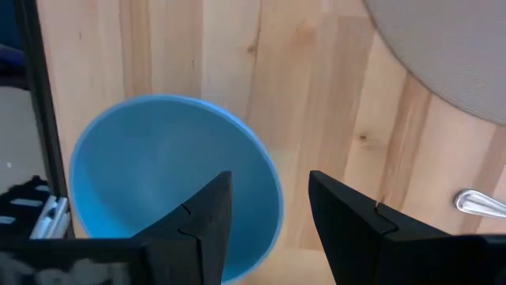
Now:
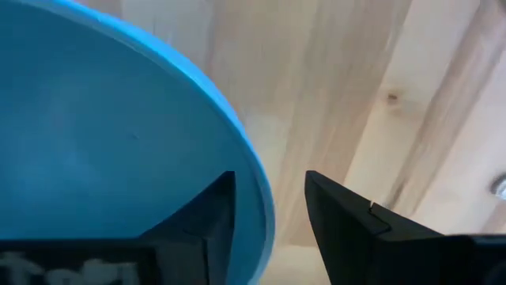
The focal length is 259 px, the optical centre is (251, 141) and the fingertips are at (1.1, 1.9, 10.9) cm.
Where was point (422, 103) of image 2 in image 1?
[384, 139]
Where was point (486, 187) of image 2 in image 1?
[449, 201]
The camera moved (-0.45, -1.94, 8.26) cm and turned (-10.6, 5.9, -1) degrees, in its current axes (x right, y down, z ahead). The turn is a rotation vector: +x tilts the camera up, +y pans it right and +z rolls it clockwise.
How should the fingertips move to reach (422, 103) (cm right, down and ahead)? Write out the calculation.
Match in image 1: (384, 139)
Lens distortion: small
With the camera's turn undone = (384, 139) rotated by (10.6, -5.9, 1) degrees = (354, 94)
Disparity in x = 354 - 422 = -68 px
Pixels from centre = 354 - 251 = 103 px
Depth = (focal length * move right - pixels from centre * move ahead) / disparity = (259 * (-0.45) - 103 * 8.26) / (-68) = (-116.55 - 850.78) / (-68) = -967.33 / (-68) = 14.2 cm
Right of the camera = (x - centre x) * depth / focal length = (422 - 251) * 14.2 / 259 = 9.4 cm
Down from the camera = (y - centre y) * depth / focal length = (103 - 141) * 14.2 / 259 = -2.1 cm
From the fingertips = (right, down, depth) - fingertips = (9.4, -2.1, 14.2) - (1.1, 1.9, 10.9) = (8.3, -4.0, 3.3) cm
Is that point where the fingertips would close? no
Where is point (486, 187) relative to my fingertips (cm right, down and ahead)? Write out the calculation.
Match in image 1: (449, 201)
Lens distortion: small
With the camera's turn undone = (449, 201) rotated by (10.6, -5.9, 1) degrees = (405, 153)
Disparity in x = 405 - 486 = -81 px
Pixels from centre = 405 - 251 = 154 px
Depth = (focal length * move right - pixels from centre * move ahead) / disparity = (259 * (-0.45) - 154 * 8.26) / (-81) = (-116.55 - 1272.04) / (-81) = -1388.59 / (-81) = 17.1 cm
Right of the camera ≈ 15.8 cm
Down from the camera ≈ 3.1 cm
From the fingertips = (right, down, depth) - fingertips = (15.8, 3.1, 17.1) - (1.1, 1.9, 10.9) = (14.7, 1.2, 6.2) cm
Is that point where the fingertips would close? no
